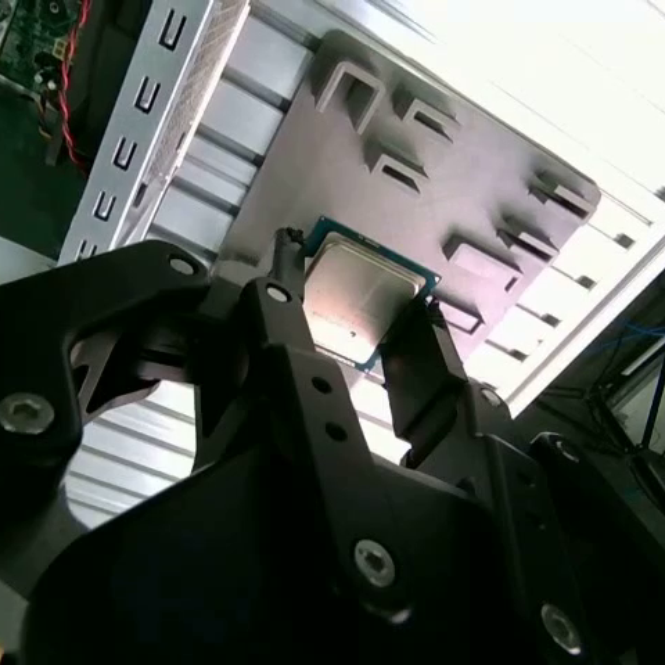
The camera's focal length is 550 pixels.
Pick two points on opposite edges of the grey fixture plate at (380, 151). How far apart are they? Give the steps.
Physical span: about 21.5 cm
Edges: (273, 141), (536, 275)
Apparent span = sqrt((536 - 273)^2 + (275 - 141)^2) = 295 px
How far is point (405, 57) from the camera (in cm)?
32.9
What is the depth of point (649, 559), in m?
0.094
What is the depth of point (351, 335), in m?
0.153
